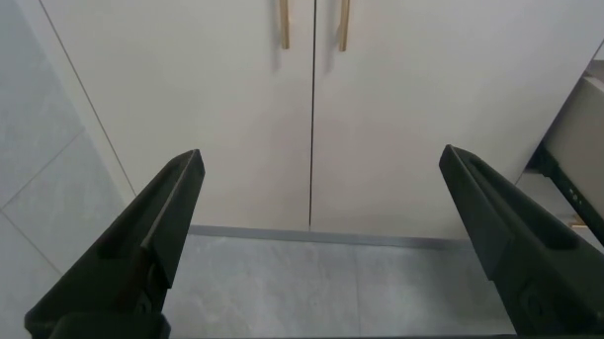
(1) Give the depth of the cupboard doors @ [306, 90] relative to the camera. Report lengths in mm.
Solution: The range from the camera to the cupboard doors @ [306, 90] is 505 mm.
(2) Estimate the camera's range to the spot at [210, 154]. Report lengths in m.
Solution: In camera coordinates, the spot at [210, 154] has a depth of 0.610 m.
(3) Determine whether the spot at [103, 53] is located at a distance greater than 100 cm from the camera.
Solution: no
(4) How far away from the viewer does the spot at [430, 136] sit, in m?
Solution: The spot at [430, 136] is at a depth of 0.557 m.
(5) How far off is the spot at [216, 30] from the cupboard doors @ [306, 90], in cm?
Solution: The distance from the cupboard doors @ [306, 90] to the spot at [216, 30] is 15.6 cm.
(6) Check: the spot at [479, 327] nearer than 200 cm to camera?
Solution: yes
